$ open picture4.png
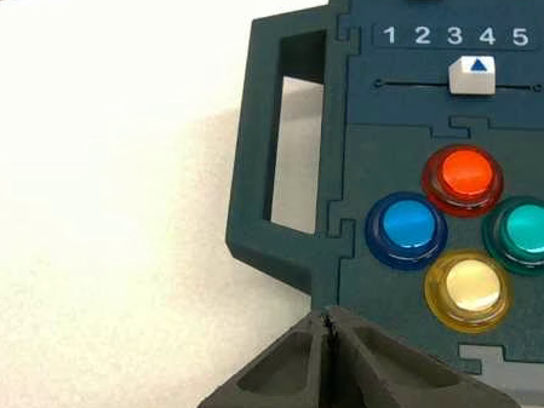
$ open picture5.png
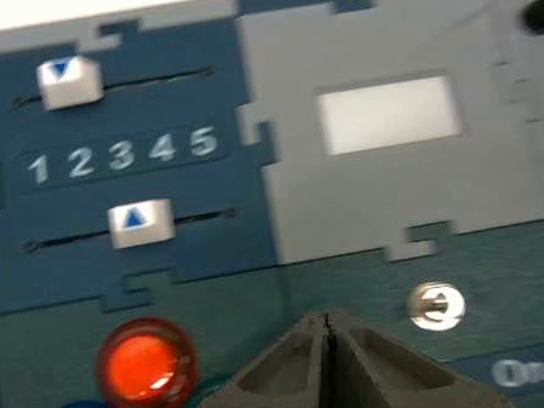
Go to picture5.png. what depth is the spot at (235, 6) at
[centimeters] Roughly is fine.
21cm.
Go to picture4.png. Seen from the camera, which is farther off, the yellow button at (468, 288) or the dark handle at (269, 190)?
The dark handle.
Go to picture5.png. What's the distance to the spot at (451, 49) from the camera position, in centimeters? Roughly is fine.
20cm.
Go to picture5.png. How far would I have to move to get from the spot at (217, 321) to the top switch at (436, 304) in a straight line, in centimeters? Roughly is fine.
7cm.
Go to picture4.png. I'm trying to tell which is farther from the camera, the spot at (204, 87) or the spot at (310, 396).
The spot at (204, 87).
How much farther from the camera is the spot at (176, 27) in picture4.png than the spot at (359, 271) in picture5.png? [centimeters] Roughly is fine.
19cm.
